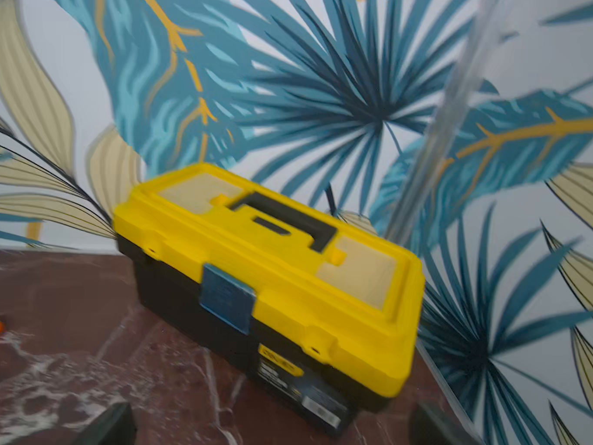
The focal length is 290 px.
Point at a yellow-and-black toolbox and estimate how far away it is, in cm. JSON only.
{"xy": [293, 292], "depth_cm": 27.3}
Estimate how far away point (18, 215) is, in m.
0.49
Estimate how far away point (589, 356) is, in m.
0.31
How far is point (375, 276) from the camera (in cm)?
30.0
